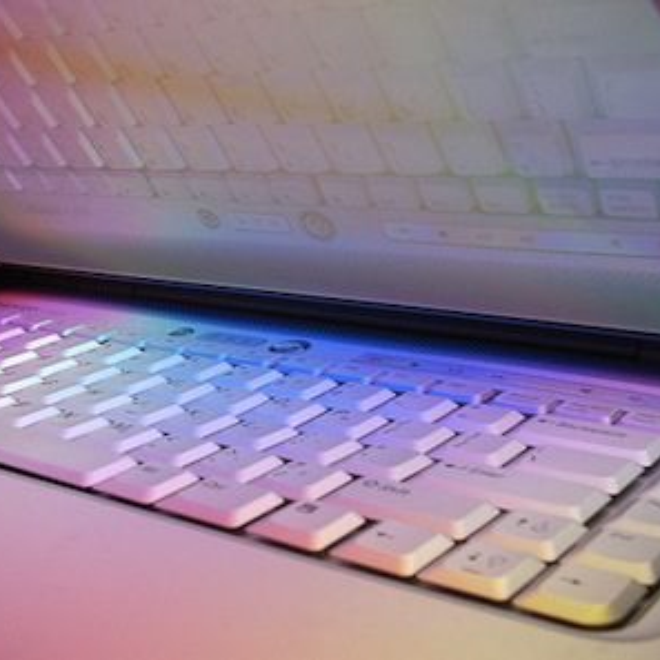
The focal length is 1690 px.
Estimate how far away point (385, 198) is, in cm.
36.2
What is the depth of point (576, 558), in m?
0.277
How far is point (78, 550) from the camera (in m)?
0.303
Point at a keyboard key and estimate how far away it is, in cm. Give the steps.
Location: (516, 490)
Edge pixels: (421, 474), (603, 505)
Size in the image = sqrt((603 - 421)**2 + (505 - 474)**2) = 185 px
True size ~ 3.3 cm
Distance from the camera = focal length * true size / size in the image = 1690 * 3.3 / 185 = 30.1 cm
